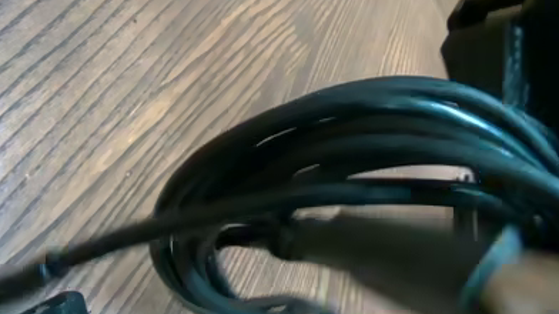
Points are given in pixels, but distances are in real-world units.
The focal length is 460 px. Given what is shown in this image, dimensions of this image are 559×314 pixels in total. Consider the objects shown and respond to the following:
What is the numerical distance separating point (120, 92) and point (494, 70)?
7.66 inches

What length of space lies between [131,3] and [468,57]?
0.708ft

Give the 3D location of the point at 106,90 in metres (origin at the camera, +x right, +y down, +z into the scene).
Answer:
(-0.086, -0.033, 0.241)

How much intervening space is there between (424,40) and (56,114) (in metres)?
0.616

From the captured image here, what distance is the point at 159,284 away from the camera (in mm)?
228

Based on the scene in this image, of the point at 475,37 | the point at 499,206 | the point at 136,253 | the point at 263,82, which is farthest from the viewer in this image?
the point at 263,82

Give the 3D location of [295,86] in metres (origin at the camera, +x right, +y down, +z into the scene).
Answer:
(0.014, -0.058, 0.381)

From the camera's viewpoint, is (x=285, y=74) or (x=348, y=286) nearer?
(x=348, y=286)

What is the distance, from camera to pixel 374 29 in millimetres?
558

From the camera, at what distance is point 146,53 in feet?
0.883

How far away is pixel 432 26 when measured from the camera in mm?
777

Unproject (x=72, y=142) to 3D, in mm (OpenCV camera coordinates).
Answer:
(-93, -7, 218)

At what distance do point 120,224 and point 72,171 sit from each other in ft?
0.106

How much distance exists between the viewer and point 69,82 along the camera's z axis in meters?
0.227

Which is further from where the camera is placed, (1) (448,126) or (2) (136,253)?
(2) (136,253)

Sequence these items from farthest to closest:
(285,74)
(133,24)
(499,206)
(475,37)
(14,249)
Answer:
1. (285,74)
2. (133,24)
3. (14,249)
4. (475,37)
5. (499,206)

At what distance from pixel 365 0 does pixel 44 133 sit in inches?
17.84

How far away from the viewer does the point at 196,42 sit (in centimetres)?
30.4

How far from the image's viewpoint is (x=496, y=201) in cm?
8.2

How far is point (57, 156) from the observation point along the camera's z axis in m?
0.212

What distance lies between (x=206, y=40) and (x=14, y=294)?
0.623ft

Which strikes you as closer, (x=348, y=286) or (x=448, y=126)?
(x=448, y=126)

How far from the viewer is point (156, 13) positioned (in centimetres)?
28.5
